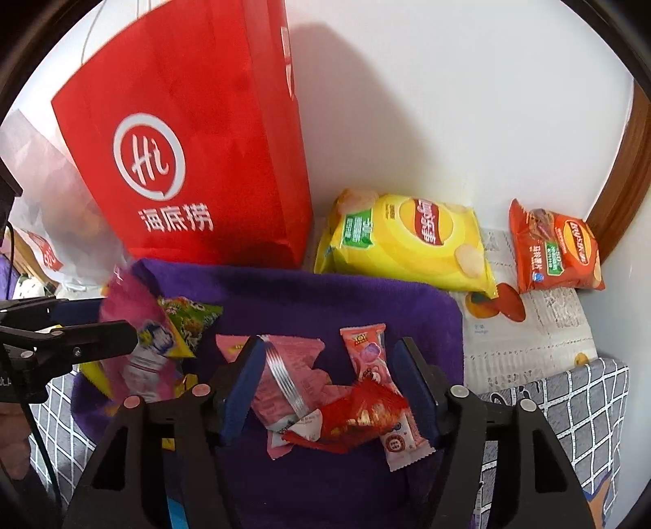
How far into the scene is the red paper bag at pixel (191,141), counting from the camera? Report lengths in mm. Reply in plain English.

I'd estimate 136 mm.

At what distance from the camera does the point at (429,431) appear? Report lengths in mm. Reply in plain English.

Estimated at 67 mm.

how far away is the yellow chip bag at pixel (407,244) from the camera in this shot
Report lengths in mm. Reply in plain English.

Roughly 226 mm from the viewpoint.

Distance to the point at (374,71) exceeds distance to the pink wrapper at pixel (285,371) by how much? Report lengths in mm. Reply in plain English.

Just about 32 mm.

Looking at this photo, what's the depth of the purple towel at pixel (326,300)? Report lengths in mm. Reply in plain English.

That's 220 mm.

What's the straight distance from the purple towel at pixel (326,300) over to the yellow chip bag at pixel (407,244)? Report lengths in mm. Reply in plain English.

Approximately 92 mm.

